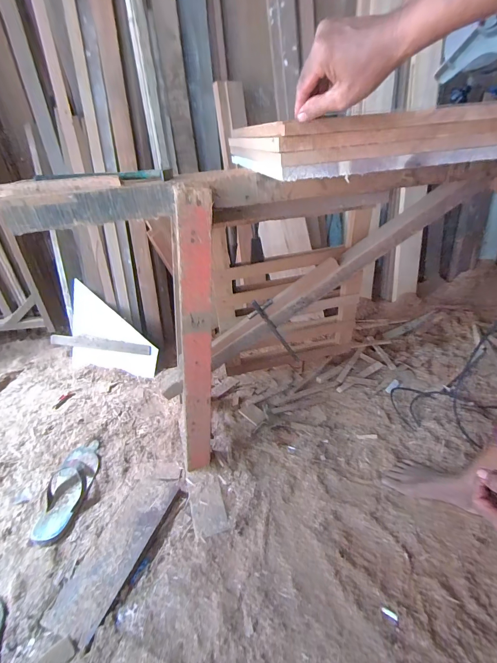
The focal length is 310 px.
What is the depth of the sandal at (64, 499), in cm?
87.6
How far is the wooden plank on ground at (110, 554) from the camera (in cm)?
73.9
